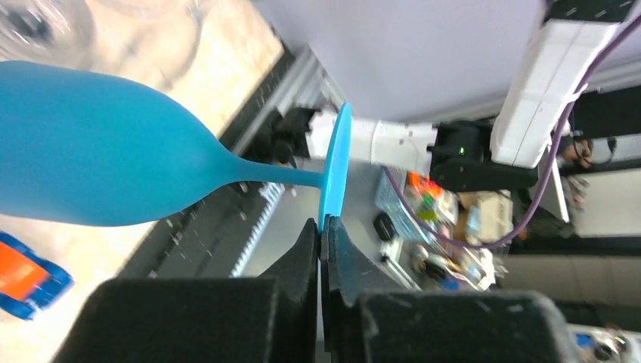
the surface at (313, 54) vs the surface at (47, 308) closest = surface at (47, 308)
the surface at (313, 153) vs the surface at (396, 96) closest = surface at (313, 153)
the surface at (34, 23) vs the surface at (148, 113) closest = surface at (148, 113)
the surface at (619, 182) camera range (cm) = 330.0
the surface at (313, 153) / the surface at (396, 96) distance (cm) = 39.0
